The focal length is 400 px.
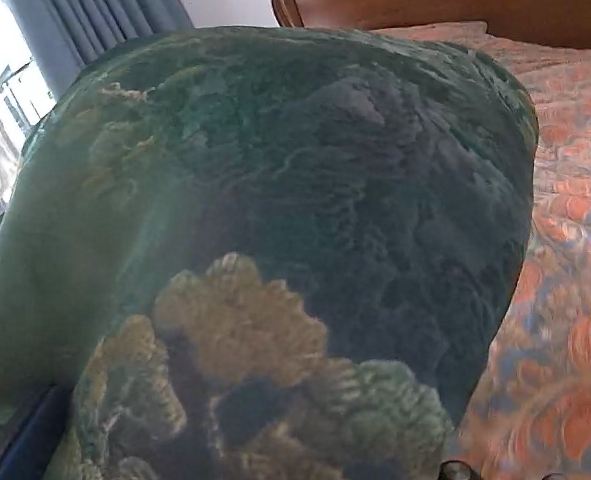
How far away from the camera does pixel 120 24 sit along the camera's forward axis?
1781mm

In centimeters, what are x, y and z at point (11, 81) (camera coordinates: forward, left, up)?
(183.7, 165.2, 103.7)

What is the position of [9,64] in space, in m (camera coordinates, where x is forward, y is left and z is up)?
(1.790, 1.652, 1.142)

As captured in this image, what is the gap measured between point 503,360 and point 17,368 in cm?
32.9

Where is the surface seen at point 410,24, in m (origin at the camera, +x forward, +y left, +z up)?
(1.485, -0.539, 0.918)

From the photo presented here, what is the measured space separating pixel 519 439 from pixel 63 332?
0.911 feet

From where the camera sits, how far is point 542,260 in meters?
0.365

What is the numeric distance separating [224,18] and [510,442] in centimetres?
236.1

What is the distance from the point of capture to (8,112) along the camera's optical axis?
6.092 ft

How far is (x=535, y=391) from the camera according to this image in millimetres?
250

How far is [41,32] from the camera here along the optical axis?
57.20 inches

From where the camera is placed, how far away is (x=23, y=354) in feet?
0.296

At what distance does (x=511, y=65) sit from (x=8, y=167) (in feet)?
8.023

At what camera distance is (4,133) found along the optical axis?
1.790 meters

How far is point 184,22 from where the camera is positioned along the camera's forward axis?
2.093 meters

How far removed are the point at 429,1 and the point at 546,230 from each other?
1424 mm

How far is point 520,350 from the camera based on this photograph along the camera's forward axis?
29.0 centimetres
